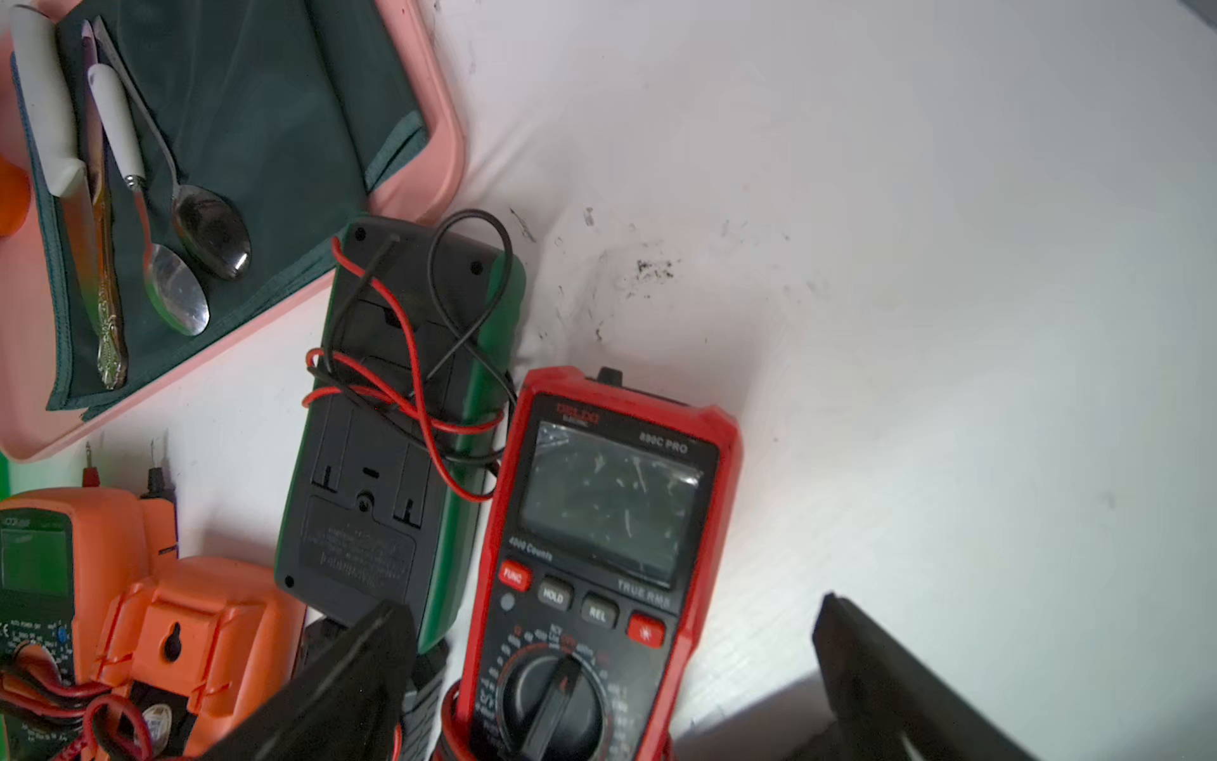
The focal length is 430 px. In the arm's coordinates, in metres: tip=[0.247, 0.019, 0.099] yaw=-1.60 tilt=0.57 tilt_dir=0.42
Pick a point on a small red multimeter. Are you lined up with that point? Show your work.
Small red multimeter: at (615, 493)
Spot straight below the gripper: (649, 551)
Offset right in the picture ≈ -0.011 m
Offset up in the picture ≈ 0.017 m
Picture right, in the arm's axes = (cos(yaw), sin(yaw)) = (cos(-1.60), sin(-1.60)) = (-0.029, -1.000)
Picture up, in the arm's axes = (-sin(yaw), cos(yaw)) = (1.000, -0.029)
Move = offset right * picture right + offset up * picture up = -0.011 * (-0.029, -1.000) + 0.017 * (1.000, -0.029) = (0.017, 0.011) m
New position = tip + move = (0.247, 0.019) + (0.017, 0.011) = (0.264, 0.030) m
Length of the move = sqrt(0.017^2 + 0.011^2) = 0.02025 m
Lined up (within 0.02 m)? 0.02025 >= 0.02, so no
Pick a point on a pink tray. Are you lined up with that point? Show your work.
Pink tray: at (416, 194)
Spot straight below the gripper: (649, 551)
Offset right in the picture ≈ -0.128 m
Offset up in the picture ≈ 0.141 m
Picture right, in the arm's axes = (cos(yaw), sin(yaw)) = (cos(-1.60), sin(-1.60)) = (-0.029, -1.000)
Picture up, in the arm's axes = (-sin(yaw), cos(yaw)) = (1.000, -0.029)
Move = offset right * picture right + offset up * picture up = -0.128 * (-0.029, -1.000) + 0.141 * (1.000, -0.029) = (0.145, 0.124) m
New position = tip + move = (0.247, 0.019) + (0.145, 0.124) = (0.392, 0.143) m
Length of the move = sqrt(0.145^2 + 0.124^2) = 0.191 m
Lined up (within 0.02 m)? 0.191 >= 0.02, so no
